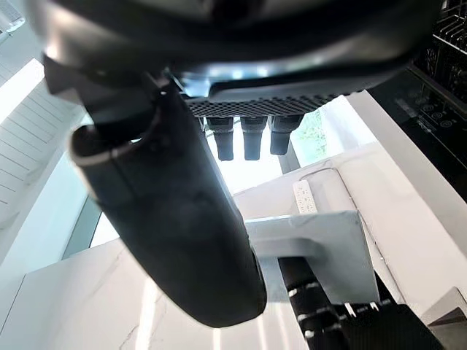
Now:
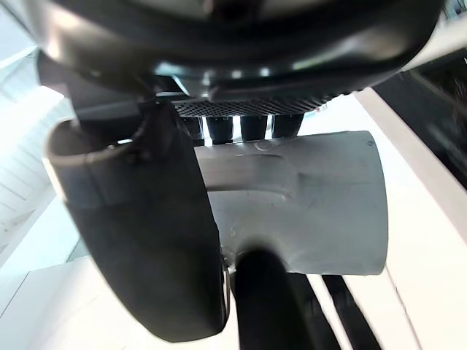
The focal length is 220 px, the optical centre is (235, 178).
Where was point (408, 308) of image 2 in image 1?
[386, 262]
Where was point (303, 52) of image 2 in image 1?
on the gripper
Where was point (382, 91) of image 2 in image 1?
hidden
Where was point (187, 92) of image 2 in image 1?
on the gripper
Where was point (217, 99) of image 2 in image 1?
on the gripper
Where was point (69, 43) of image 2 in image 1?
on the gripper
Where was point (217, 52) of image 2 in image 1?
on the gripper
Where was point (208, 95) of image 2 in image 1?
on the gripper
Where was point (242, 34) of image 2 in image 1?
on the gripper
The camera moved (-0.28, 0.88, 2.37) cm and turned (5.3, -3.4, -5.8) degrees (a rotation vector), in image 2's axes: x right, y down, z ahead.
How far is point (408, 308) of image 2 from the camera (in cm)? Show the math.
Same point in image 1: (386, 262)
Lens distortion: small
Corrected for the turn = (386, 262) rotated by (-5.3, 3.4, 5.8) degrees = (402, 308)
Parallax in x = 402 - 408 = -6 px, too small to triangulate
Depth by eye: about 63.2 cm
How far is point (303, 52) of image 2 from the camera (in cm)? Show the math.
Same point in image 1: it moves with the camera, so can't triangulate
Depth by eye: about 4.8 cm
